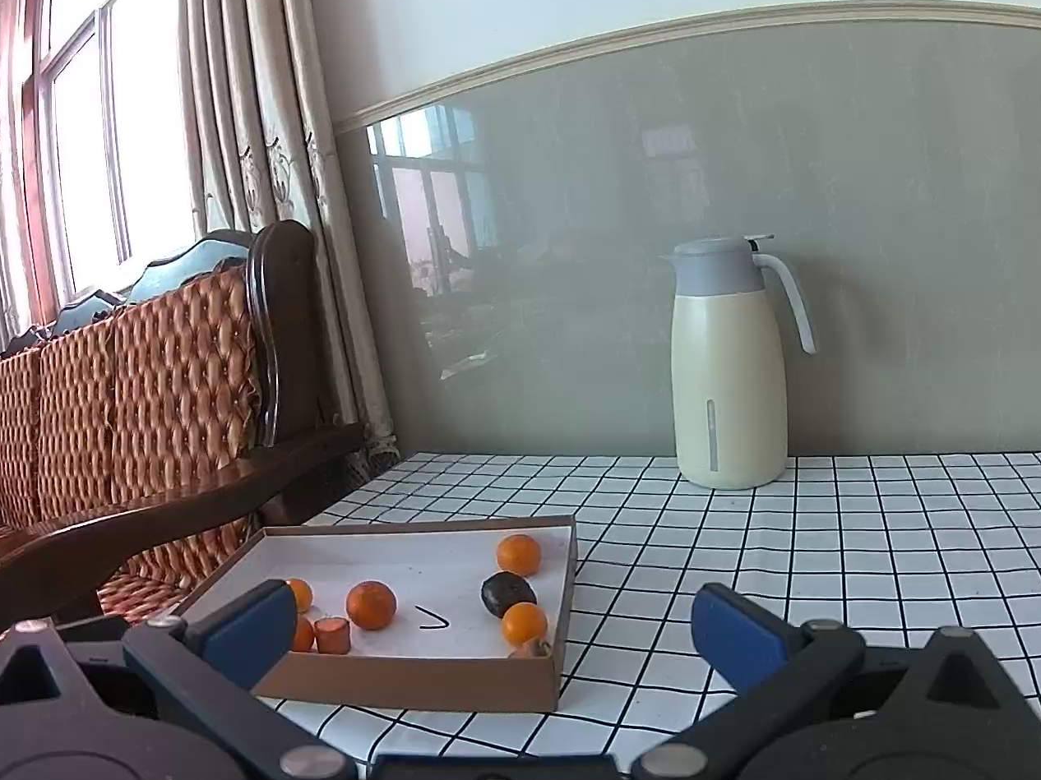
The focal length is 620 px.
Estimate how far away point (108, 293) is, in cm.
118.3
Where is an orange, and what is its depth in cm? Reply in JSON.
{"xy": [371, 605], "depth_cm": 48.5}
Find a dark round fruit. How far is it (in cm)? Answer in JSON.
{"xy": [503, 590], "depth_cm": 47.6}
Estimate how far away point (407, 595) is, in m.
0.54
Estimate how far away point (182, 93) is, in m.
0.89
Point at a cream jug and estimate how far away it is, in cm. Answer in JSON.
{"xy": [727, 364], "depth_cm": 61.2}
